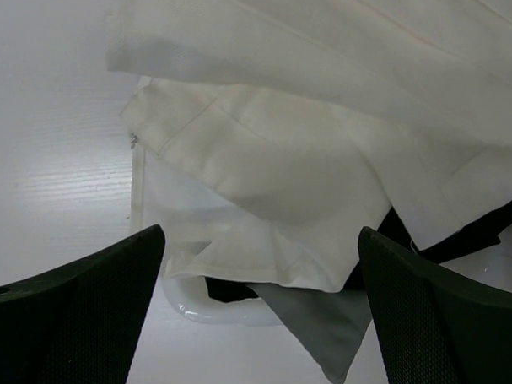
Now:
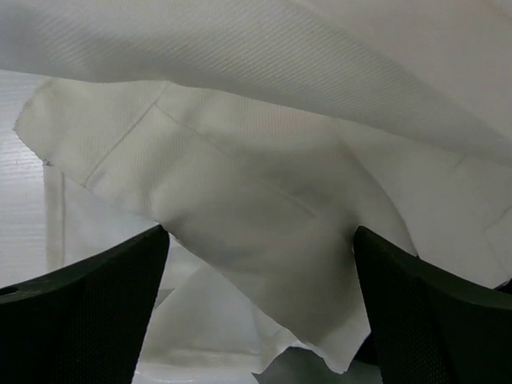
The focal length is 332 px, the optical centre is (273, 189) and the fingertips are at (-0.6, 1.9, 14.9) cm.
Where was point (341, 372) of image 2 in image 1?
[335, 292]
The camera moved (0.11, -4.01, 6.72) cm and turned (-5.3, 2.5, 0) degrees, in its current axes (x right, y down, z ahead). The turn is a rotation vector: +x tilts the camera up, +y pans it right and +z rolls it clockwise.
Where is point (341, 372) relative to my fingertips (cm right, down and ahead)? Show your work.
Same point in image 1: (335, 292)
Lens distortion: small
Without the rotation = (335, 292) rotated by (5.3, -2.5, 0) degrees = (319, 259)
Shift in y = 259 − 372 = -113 px
Pixels from centre = 259 − 189 = 70 px
Depth = (focal length × move down − pixels from centre × move ahead) ÷ shift = (332 × (-4.01) − 70 × 6.72) ÷ (-113) = (-1331.32 − 470.4) ÷ (-113) = -1801.72 ÷ (-113) = 15.9 cm
Right of the camera = (x − centre x) × depth ÷ focal length = (341 − 273) × 15.9 ÷ 332 = 3.3 cm
Down from the camera = (y − centre y) × depth ÷ focal length = (372 − 189) × 15.9 ÷ 332 = 8.8 cm
Offset = (right, down, depth) − fingertips = (3.3, 8.8, 15.9) − (-0.6, 1.9, 14.9) = (3.9, 6.9, 1.0) cm
If I closed now, would that point be between the fingertips? no
